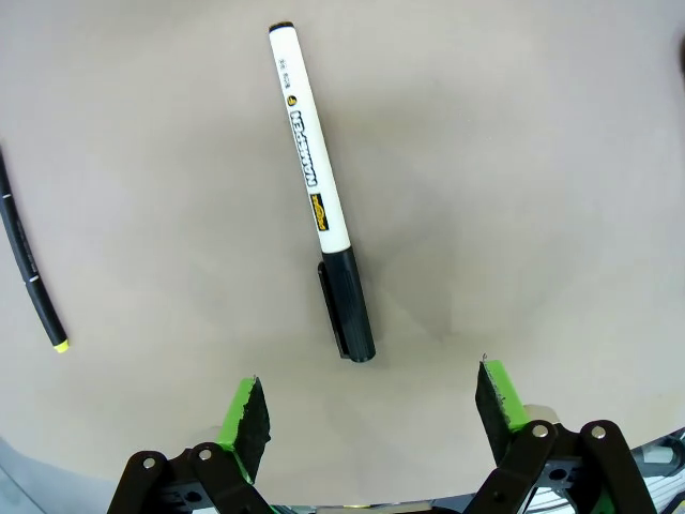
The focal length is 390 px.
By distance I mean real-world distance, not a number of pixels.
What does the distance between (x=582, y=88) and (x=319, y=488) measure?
25.3 centimetres

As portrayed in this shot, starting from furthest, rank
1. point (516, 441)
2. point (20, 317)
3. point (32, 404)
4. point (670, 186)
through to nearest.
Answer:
point (32, 404) → point (20, 317) → point (670, 186) → point (516, 441)

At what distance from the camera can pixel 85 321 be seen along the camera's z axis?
18.7 cm

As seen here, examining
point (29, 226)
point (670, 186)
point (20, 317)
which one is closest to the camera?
point (670, 186)

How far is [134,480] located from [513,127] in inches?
6.72

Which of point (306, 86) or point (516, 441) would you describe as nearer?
point (516, 441)

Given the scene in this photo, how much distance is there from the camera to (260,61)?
5.27 inches

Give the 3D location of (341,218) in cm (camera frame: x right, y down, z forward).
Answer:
(0.0, -1.6, 14.8)

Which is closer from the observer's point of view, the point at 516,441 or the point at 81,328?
the point at 516,441

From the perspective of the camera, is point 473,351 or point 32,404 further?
point 32,404

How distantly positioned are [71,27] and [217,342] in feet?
0.582

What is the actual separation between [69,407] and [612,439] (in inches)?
12.23

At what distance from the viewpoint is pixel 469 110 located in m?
0.133

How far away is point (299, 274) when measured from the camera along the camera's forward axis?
163 mm

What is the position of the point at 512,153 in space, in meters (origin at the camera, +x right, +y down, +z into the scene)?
(0.066, -0.042, 0.136)

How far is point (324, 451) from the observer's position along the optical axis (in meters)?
0.198

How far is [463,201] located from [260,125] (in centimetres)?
8.5

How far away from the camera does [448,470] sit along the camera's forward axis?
0.197 m

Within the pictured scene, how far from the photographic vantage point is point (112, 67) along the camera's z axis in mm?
138

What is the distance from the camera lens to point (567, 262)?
14.9cm

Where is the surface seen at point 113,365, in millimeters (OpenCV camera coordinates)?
(-134, 61, 195)

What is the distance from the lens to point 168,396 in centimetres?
19.7

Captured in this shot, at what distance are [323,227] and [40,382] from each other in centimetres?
25.1
